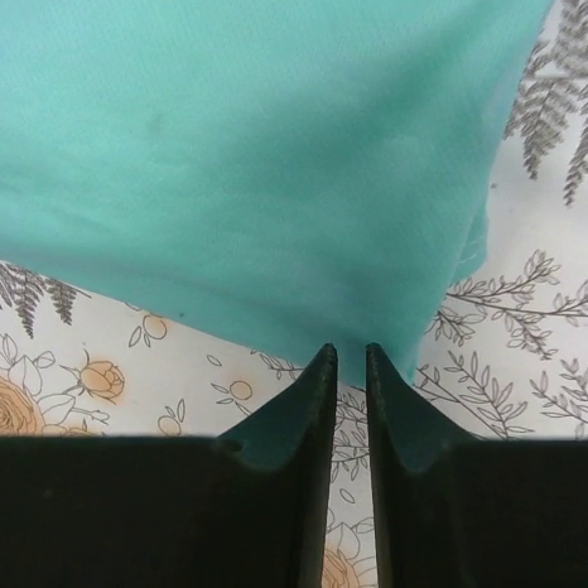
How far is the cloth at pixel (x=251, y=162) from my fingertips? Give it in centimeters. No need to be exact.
6
